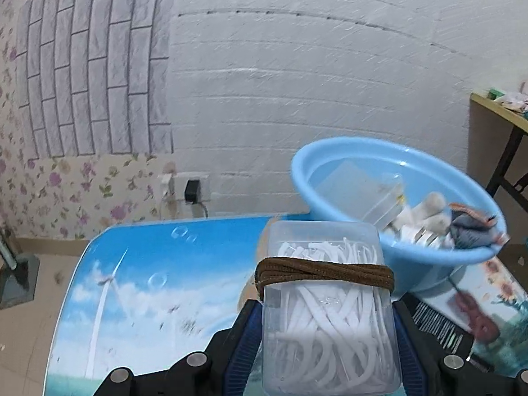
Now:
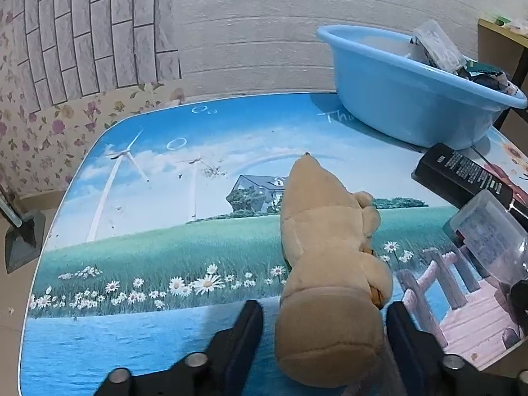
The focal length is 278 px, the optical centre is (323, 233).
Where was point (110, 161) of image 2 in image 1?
[98, 287]
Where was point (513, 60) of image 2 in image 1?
[504, 134]
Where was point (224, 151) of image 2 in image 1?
[200, 299]
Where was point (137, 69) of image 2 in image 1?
[131, 138]
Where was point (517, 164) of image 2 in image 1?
[492, 283]
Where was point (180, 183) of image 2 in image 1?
[161, 335]
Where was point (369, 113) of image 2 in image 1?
hidden
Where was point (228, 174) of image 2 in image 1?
[204, 331]
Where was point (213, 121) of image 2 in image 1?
[191, 254]
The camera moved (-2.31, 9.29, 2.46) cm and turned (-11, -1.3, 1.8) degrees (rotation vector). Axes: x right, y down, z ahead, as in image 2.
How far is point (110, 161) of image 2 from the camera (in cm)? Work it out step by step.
Match in image 1: (98, 287)
Lens distortion: too large to triangulate
Depth by eye ≈ 21.1 cm
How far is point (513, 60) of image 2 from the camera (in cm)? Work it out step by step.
Match in image 1: (504, 134)
Lens distortion: too large to triangulate
Depth by eye ≈ 67.9 cm
